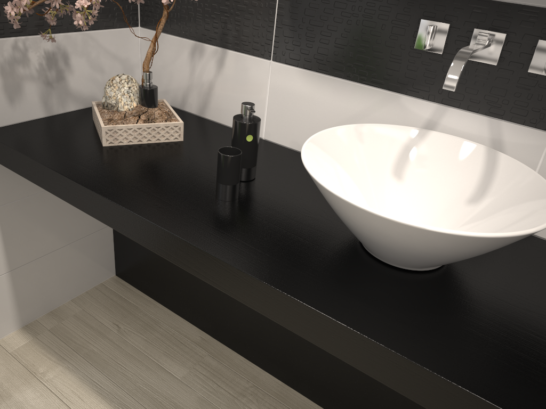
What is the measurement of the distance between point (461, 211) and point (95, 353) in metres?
1.45

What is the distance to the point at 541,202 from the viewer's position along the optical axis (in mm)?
1014

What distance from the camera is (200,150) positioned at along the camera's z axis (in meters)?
1.55

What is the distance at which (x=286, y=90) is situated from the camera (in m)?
1.58

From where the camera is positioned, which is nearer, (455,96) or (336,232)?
(336,232)

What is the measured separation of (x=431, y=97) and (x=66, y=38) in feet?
4.03

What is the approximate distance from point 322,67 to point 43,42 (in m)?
0.93

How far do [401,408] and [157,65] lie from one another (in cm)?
153

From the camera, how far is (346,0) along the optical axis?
1.36 m

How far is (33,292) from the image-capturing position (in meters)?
1.89

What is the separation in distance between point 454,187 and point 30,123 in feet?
4.48

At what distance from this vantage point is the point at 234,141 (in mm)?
1336

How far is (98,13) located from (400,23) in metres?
1.08

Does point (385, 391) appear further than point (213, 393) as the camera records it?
No

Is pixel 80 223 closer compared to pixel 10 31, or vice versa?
pixel 10 31

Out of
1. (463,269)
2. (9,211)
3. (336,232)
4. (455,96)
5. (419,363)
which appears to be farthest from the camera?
(9,211)

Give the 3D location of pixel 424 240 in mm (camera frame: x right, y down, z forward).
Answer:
(277, 95, 866)

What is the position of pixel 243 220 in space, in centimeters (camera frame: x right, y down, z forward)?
(-7, 8, 119)

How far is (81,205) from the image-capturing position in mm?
1299

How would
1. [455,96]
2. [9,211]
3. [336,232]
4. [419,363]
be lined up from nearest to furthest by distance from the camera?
1. [419,363]
2. [336,232]
3. [455,96]
4. [9,211]

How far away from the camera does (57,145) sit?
147cm

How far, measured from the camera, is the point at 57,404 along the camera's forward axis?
162cm

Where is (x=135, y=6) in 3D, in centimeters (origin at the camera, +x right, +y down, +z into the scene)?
(-53, -71, 182)
